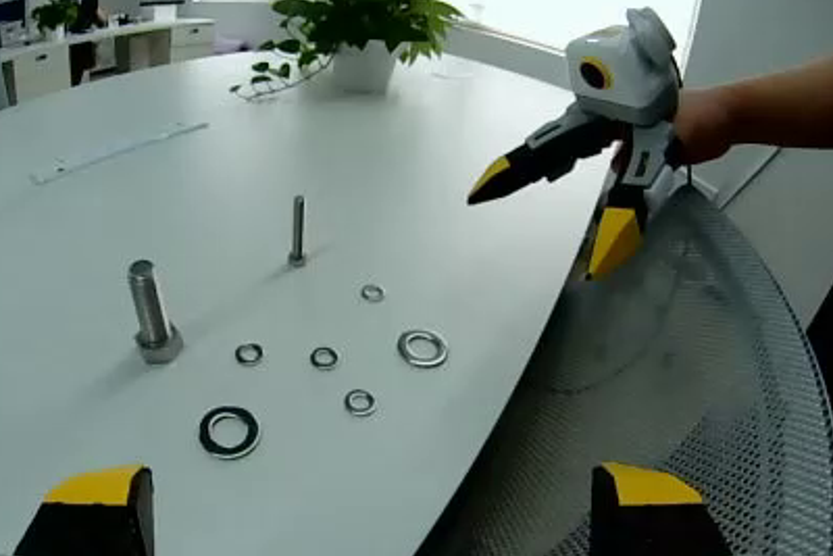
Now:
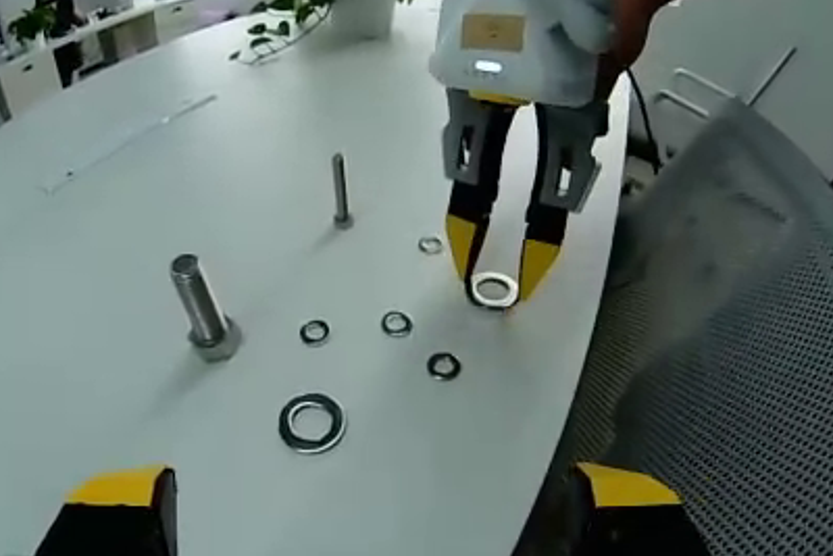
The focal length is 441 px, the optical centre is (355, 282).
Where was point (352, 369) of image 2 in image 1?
[276, 392]
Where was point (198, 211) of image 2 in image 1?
[169, 228]
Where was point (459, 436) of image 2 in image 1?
[362, 467]
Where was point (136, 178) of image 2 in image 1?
[119, 186]
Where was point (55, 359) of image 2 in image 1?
[12, 335]
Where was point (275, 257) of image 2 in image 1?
[228, 282]
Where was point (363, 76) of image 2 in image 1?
[350, 128]
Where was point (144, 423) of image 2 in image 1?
[80, 406]
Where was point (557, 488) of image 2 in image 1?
[450, 530]
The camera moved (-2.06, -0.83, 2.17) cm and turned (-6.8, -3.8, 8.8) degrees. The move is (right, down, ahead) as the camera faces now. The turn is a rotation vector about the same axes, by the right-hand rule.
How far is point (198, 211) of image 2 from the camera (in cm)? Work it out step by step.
Same point in image 1: (169, 228)
Lens distortion: too large to triangulate
Depth ≈ 37.8 cm
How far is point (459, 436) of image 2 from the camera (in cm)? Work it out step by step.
Same point in image 1: (362, 467)
Lens distortion: too large to triangulate
Depth ≈ 21.4 cm
